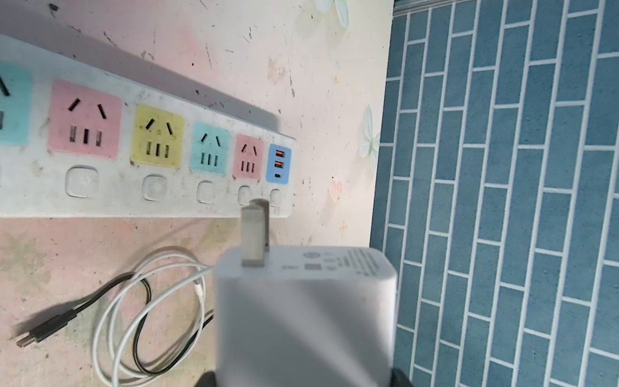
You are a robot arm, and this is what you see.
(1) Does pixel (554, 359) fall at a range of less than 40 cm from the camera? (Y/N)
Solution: N
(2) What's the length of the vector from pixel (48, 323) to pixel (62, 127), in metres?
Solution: Roughly 0.114 m
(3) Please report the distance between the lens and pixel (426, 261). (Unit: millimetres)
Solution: Roughly 625 mm
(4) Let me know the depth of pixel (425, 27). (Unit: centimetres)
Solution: Roughly 61.3 cm
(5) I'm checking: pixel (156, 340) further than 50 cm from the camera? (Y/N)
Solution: N
